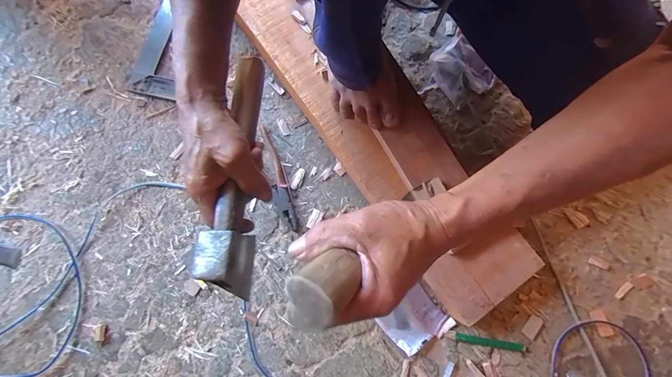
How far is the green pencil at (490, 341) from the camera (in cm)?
47.4
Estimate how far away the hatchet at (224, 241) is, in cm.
32.6
